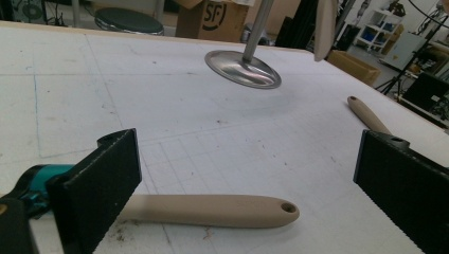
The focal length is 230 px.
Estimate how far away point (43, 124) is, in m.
0.20
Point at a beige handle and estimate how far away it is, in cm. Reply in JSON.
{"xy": [234, 211], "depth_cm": 16.5}
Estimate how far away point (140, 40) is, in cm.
39.7
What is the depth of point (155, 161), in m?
0.20
